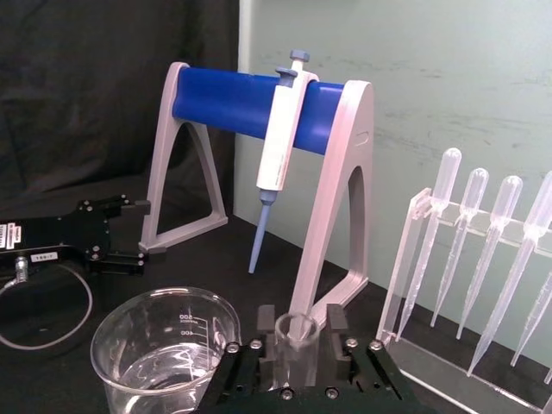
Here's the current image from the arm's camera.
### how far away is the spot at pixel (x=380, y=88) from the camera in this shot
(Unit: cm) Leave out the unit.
70.3

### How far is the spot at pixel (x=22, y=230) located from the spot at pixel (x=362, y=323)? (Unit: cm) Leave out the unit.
39.1

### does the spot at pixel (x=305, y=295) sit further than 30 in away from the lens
No.

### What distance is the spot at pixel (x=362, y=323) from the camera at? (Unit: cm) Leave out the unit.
43.2

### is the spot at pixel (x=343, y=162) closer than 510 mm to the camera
Yes.

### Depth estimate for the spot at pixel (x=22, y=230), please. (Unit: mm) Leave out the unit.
325

